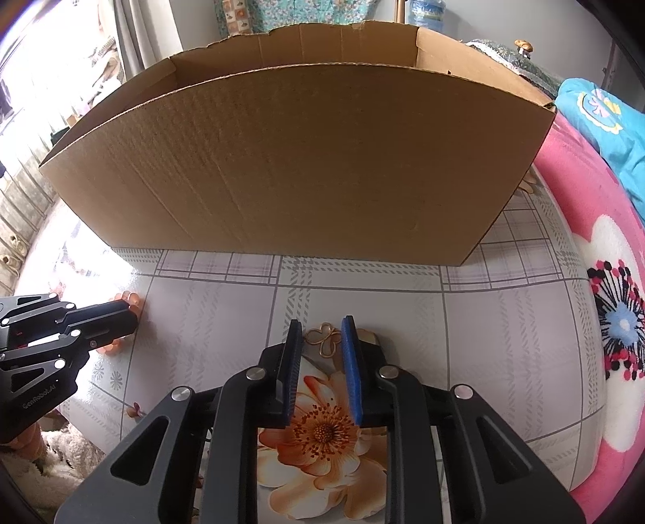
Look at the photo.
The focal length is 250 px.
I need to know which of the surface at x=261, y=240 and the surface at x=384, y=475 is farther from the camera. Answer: surface at x=261, y=240
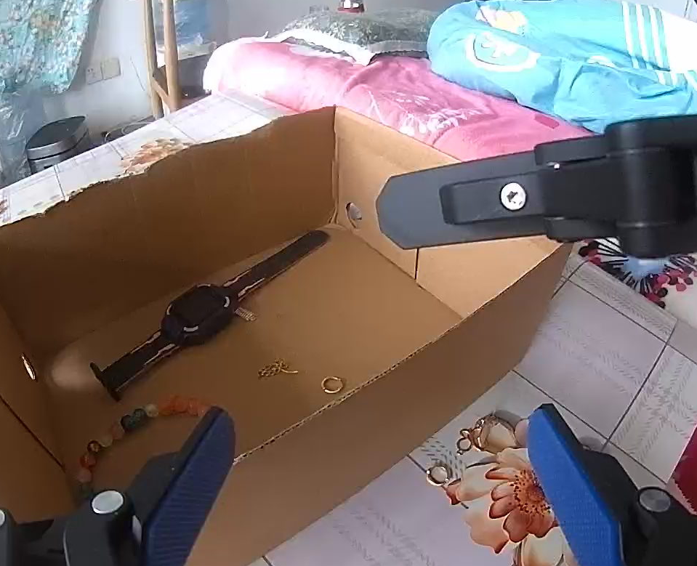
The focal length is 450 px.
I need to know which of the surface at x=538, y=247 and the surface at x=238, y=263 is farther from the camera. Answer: surface at x=238, y=263
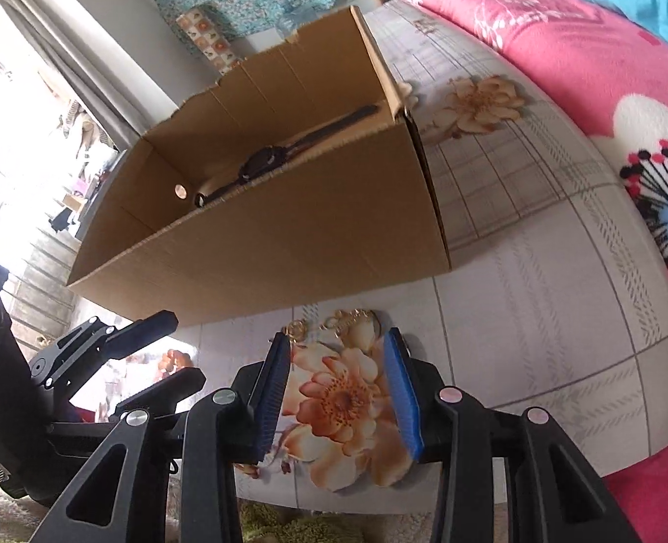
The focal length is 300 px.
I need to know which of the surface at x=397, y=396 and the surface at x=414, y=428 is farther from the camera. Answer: surface at x=397, y=396
